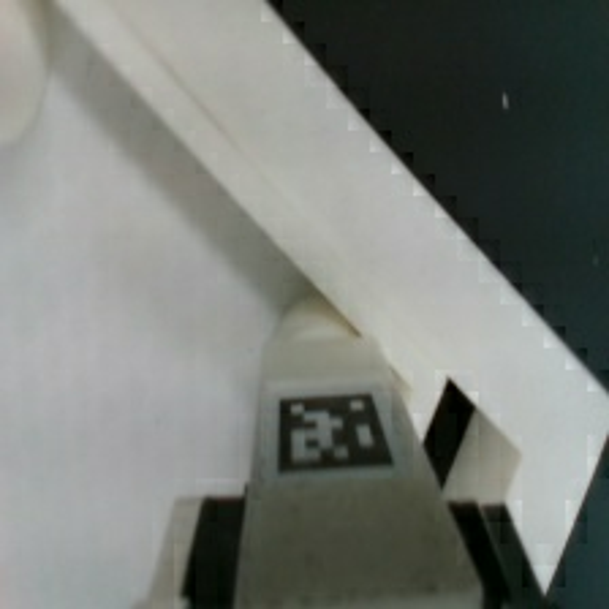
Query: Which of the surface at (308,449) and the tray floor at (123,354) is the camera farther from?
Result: The tray floor at (123,354)
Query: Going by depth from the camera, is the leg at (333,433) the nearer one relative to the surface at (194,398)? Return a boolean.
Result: True
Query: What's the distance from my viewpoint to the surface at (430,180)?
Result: 0.137 m
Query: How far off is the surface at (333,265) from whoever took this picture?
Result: 0.112 m
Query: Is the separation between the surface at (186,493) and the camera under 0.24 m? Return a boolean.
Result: True
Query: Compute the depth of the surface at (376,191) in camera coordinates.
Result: 0.109 m
